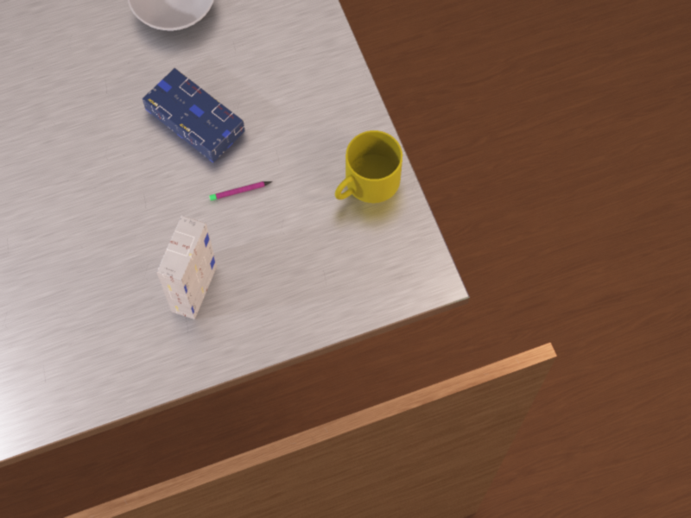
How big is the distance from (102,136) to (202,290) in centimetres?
34.0

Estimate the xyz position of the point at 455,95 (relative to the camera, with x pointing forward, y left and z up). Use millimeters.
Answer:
(2948, -268, 399)

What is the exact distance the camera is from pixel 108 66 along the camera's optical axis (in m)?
2.07

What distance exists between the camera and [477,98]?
9.658ft

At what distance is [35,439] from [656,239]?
5.150 ft

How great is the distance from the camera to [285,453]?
1532 millimetres

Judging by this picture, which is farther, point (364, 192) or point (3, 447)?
point (364, 192)

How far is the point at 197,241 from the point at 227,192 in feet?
0.73

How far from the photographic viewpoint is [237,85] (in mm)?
2055

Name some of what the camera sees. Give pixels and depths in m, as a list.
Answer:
- pen (239, 190): 1.969 m

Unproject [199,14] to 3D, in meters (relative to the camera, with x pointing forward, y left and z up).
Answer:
(2.095, 0.252, 0.424)

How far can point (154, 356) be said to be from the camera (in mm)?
1868

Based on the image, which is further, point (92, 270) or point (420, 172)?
point (420, 172)

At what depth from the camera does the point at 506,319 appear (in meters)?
2.72

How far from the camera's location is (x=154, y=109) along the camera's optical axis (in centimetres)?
200.1

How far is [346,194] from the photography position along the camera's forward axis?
76.71 inches

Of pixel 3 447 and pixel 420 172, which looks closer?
pixel 3 447

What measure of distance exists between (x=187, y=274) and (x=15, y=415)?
1.154 feet
